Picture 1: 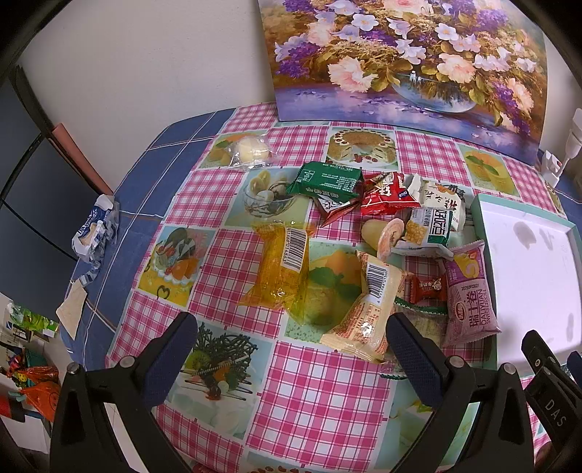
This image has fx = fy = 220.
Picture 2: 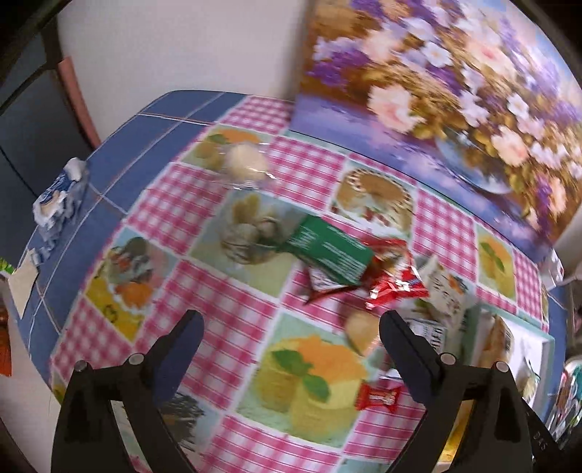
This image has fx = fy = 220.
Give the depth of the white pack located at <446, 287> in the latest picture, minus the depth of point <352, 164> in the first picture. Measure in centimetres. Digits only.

-10.0

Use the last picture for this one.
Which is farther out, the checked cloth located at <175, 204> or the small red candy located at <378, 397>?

checked cloth

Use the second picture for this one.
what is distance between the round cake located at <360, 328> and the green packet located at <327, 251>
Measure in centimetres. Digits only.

7.7

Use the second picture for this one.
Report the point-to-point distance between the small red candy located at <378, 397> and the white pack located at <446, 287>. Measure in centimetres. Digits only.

14.6

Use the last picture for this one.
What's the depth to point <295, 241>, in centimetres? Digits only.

19.8

